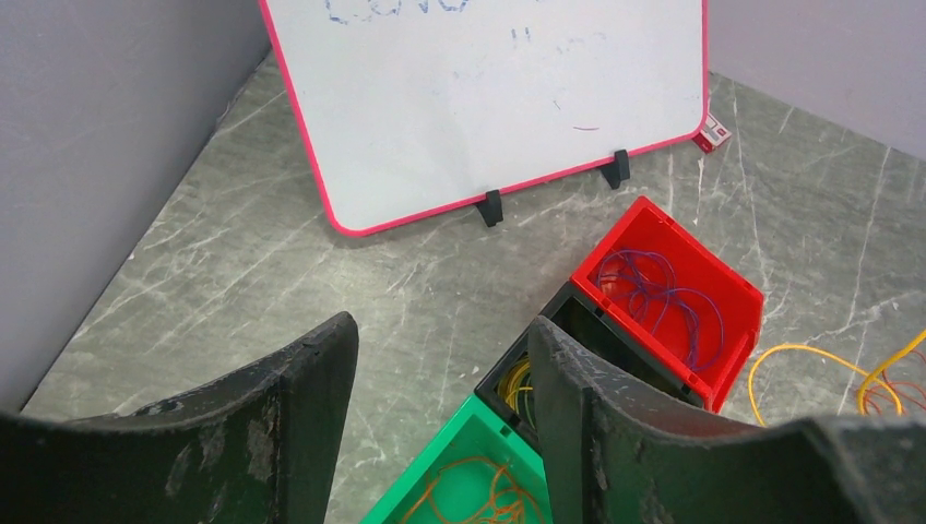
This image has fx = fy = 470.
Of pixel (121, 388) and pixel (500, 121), pixel (121, 388) is lower.
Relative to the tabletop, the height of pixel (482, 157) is 5.1 cm.
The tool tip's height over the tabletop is 26.9 cm.
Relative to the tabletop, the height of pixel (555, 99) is 7.9 cm.
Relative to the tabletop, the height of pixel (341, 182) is 4.7 cm.
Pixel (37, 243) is 6.5 cm above the tabletop.
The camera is 41.2 cm above the tabletop.
